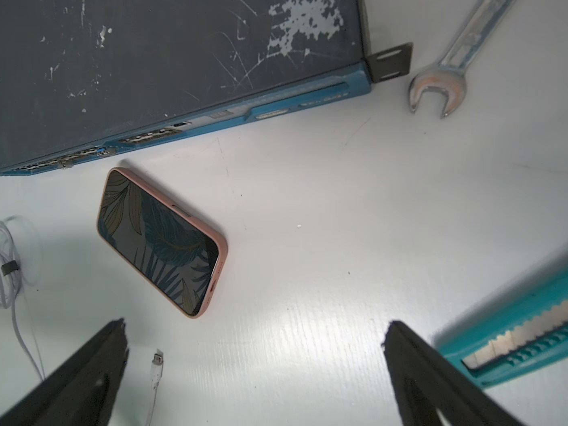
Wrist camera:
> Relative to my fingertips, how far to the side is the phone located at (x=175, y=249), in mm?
70 to the left
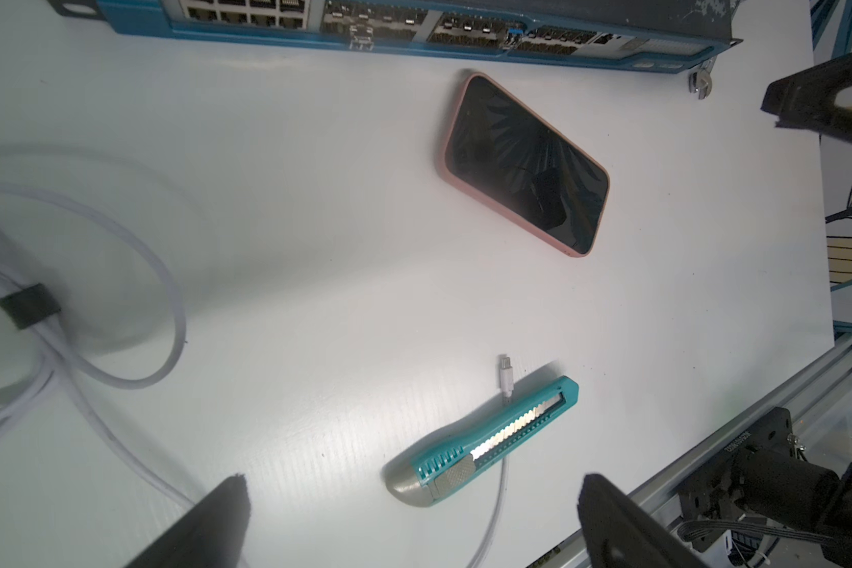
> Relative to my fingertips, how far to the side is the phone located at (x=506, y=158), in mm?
67 to the right
